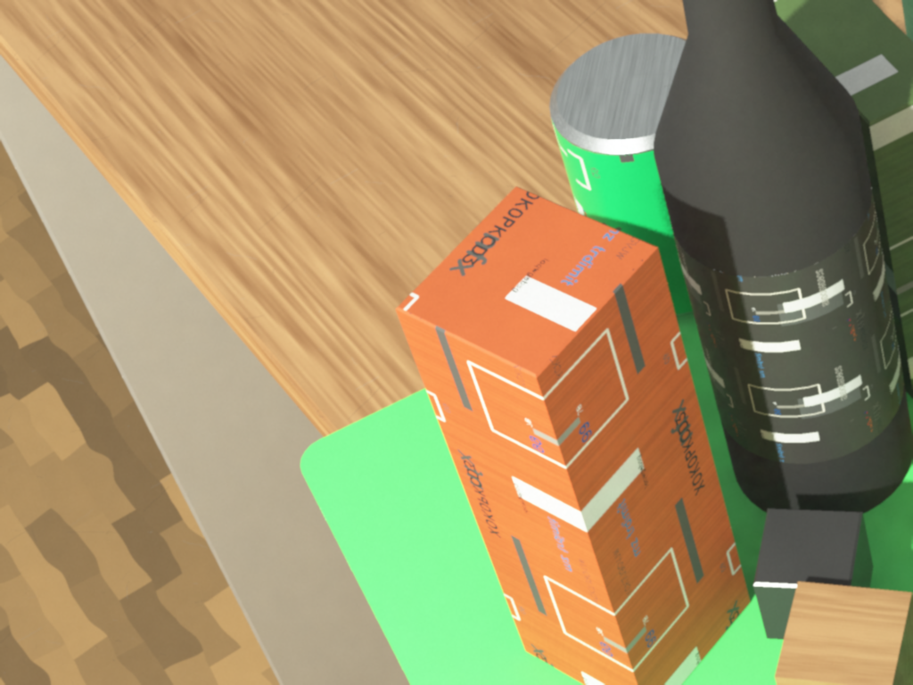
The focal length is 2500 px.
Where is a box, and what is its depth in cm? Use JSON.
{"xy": [579, 442], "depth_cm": 86.5}
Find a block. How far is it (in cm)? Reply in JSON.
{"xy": [808, 558], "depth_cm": 96.7}
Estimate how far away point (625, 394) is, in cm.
87.6
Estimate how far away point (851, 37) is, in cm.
97.1
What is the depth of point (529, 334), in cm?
84.3
